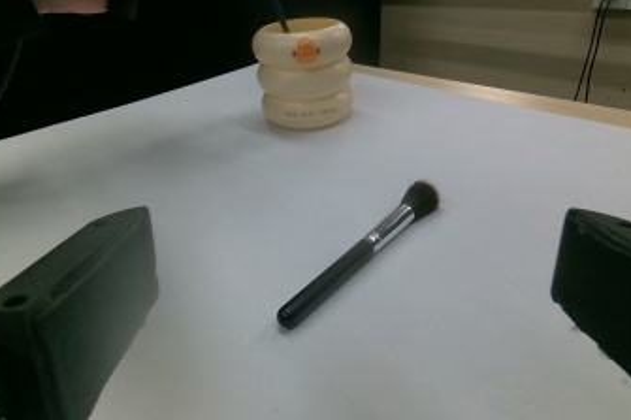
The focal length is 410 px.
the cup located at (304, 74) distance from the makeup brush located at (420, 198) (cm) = 18.7
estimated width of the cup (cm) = 9.7
